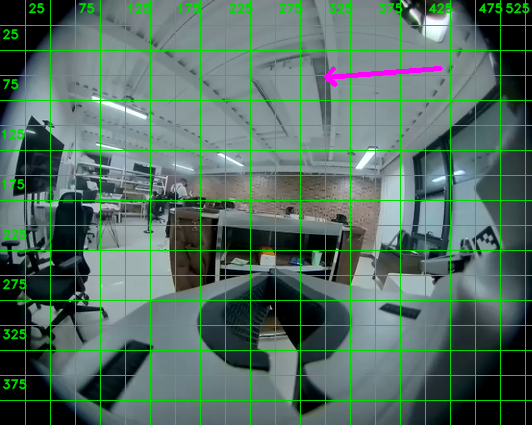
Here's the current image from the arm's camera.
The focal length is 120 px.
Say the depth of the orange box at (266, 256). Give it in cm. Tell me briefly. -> I'd estimate 71 cm.
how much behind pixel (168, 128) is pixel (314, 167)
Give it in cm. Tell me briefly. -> About 160 cm further away.
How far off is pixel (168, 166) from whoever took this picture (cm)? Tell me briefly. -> Its depth is about 390 cm.
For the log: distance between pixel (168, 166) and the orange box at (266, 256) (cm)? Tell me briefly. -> I'd say 531 cm.
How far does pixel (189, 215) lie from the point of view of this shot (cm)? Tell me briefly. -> It's about 59 cm away.
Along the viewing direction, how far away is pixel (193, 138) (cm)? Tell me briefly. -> 291 cm.
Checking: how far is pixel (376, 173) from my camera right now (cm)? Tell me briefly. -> 318 cm.
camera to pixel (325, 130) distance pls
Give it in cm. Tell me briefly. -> Looks like 219 cm.
